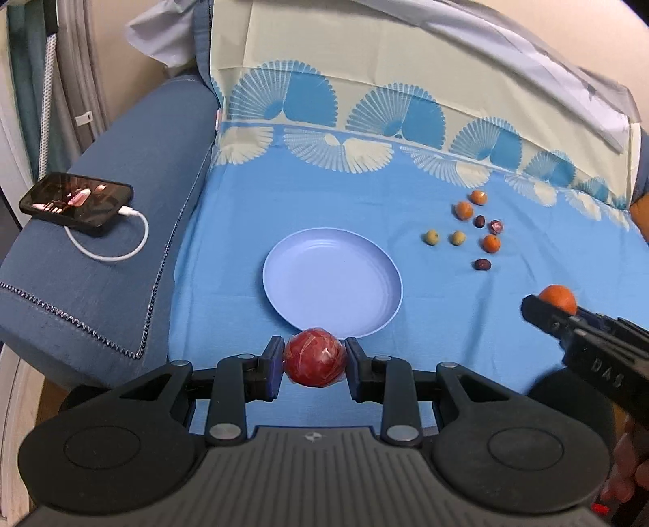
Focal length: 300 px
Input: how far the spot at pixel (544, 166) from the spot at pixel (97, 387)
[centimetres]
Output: 122.2 centimetres
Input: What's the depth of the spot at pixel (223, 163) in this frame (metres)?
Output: 0.615 metres
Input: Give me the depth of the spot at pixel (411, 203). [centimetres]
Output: 59.3 centimetres
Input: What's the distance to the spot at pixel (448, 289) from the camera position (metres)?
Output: 0.460 metres
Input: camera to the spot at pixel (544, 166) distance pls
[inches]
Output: 29.6 inches
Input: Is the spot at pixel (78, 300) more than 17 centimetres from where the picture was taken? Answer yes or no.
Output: yes
